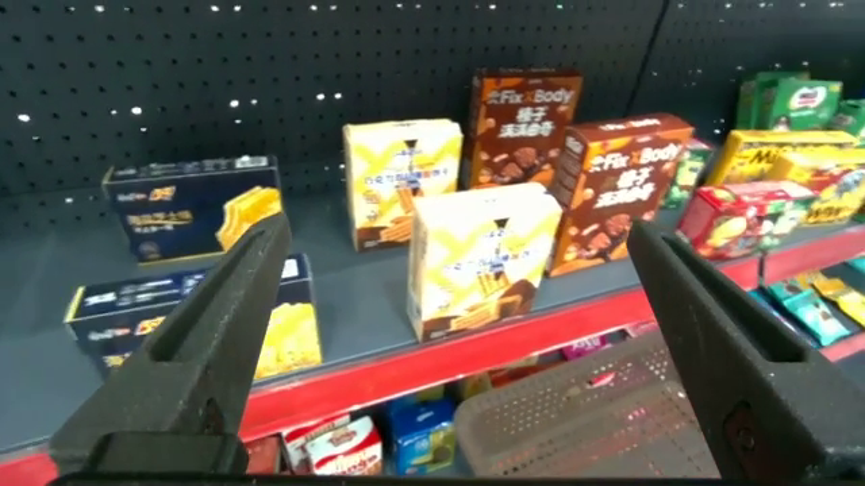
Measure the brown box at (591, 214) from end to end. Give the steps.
Real size ≈ 19.7 cm
Edges: (566, 271), (636, 116)
Size in pixels = √((636 - 566)² + (271 - 116)²) = 170 px
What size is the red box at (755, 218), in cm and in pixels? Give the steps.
Real size ≈ 15.9 cm
Edges: (678, 225), (805, 215)
Size in pixels = √((805 - 678)² + (225 - 215)²) = 127 px
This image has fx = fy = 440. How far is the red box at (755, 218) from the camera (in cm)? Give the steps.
Depth = focal length × real size / size in pixels = 440 × 15.9 / 127 = 55.1 cm
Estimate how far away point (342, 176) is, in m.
0.64
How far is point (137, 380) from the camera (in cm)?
7.0
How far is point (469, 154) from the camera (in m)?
0.64
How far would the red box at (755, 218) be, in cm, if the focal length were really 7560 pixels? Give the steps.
Depth = focal length × real size / size in pixels = 7560 × 15.9 / 127 = 946.5 cm
